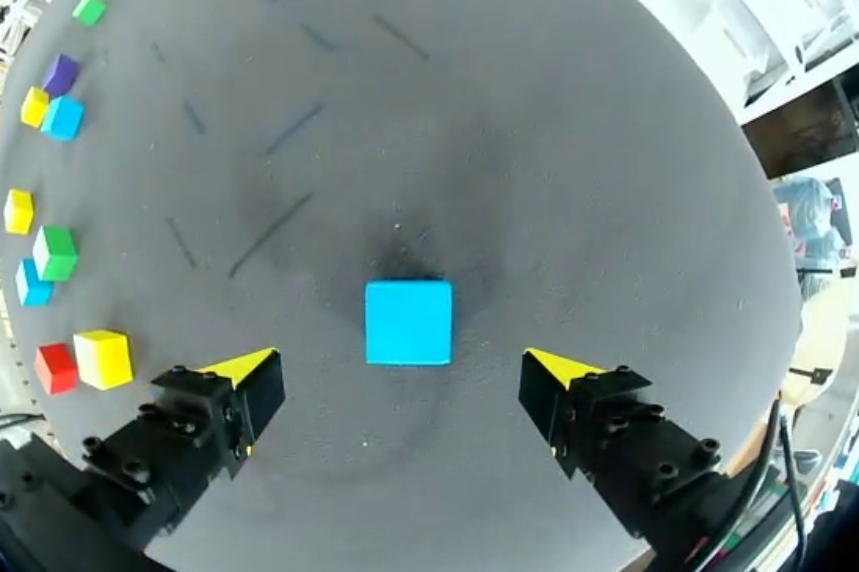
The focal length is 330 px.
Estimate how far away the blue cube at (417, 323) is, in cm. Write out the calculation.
Real size ≈ 2.9 cm
Edges: (366, 323), (450, 323)
Apparent size = 450 - 366 = 84 px
Depth = focal length × real size / apparent size = 330 × 2.9 / 84 = 11.4 cm
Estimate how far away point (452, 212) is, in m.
0.147
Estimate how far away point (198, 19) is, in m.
0.162
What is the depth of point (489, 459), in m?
0.136
